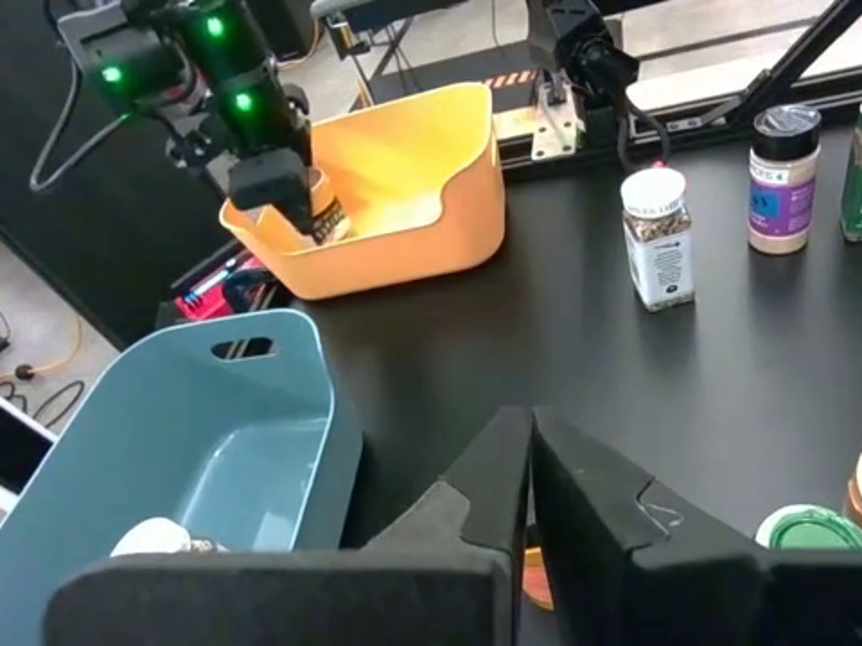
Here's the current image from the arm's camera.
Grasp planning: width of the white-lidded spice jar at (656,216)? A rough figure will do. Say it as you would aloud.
Five centimetres.

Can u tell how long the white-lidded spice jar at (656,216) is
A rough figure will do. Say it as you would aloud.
Eleven centimetres.

